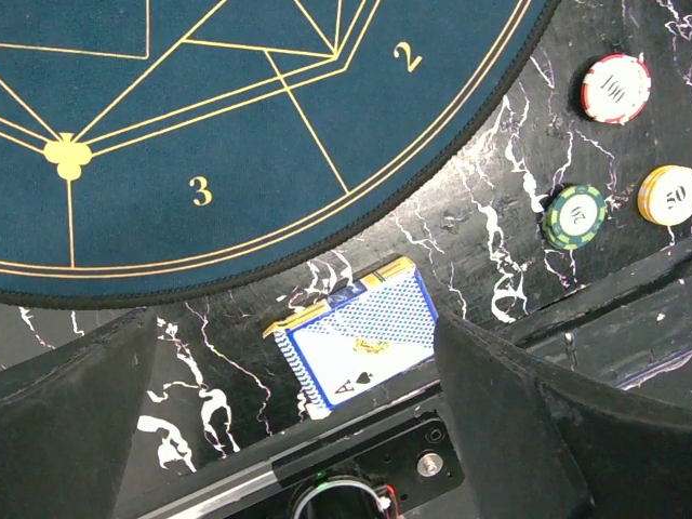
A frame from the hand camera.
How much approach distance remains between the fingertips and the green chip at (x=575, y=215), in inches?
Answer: 5.5 inches
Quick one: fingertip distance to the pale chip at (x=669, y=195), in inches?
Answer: 12.3 inches
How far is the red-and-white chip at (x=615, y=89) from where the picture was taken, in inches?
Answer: 11.4 inches
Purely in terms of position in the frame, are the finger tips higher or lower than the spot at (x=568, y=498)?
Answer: higher
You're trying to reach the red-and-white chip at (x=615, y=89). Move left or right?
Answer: right
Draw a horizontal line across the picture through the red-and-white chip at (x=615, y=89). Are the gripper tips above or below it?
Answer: below
